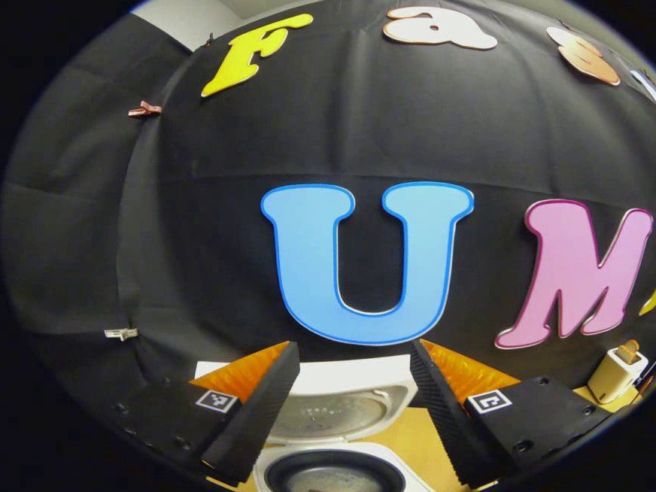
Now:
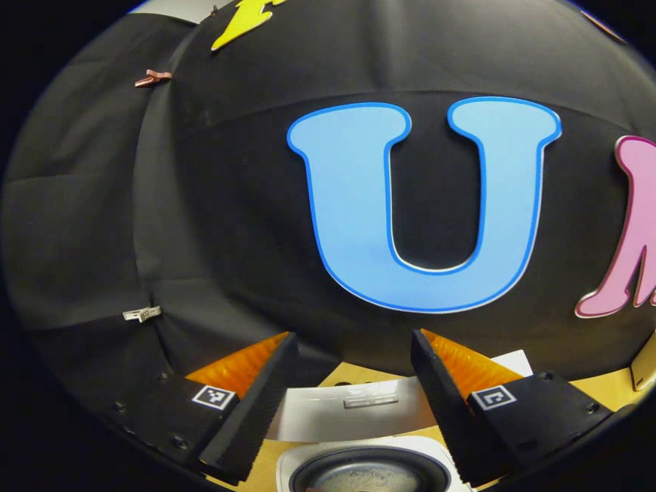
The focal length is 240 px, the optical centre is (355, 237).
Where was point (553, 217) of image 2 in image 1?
[465, 273]
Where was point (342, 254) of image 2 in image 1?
[300, 299]
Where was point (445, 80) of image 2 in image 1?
[385, 167]
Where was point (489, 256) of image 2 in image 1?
[411, 304]
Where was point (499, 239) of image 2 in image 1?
[419, 291]
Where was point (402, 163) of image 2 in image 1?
[347, 233]
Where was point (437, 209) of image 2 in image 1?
[371, 268]
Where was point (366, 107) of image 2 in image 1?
[322, 188]
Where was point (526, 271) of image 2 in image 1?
[443, 315]
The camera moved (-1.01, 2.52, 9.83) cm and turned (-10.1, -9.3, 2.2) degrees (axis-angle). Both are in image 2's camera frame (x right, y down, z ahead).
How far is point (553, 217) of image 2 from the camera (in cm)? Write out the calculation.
Same point in image 1: (465, 273)
Lens distortion: too large to triangulate
Depth by eye ~ 21.1 cm
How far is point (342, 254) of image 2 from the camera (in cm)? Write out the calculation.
Same point in image 1: (300, 299)
Lens distortion: too large to triangulate
Depth by eye ~ 33.2 cm
